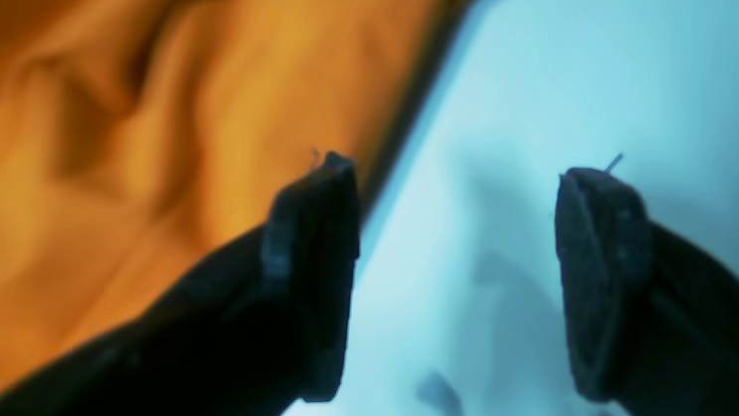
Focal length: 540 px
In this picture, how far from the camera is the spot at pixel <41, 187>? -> 19.8 centimeters
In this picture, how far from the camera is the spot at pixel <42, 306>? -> 18.9 centimeters
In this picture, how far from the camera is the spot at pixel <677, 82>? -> 18.4 centimeters
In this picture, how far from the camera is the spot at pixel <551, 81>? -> 18.9 centimeters
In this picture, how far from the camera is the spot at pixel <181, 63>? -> 21.6 centimeters
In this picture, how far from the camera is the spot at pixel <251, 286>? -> 7.9 centimeters
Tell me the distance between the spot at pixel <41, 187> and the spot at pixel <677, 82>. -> 22.2 centimeters
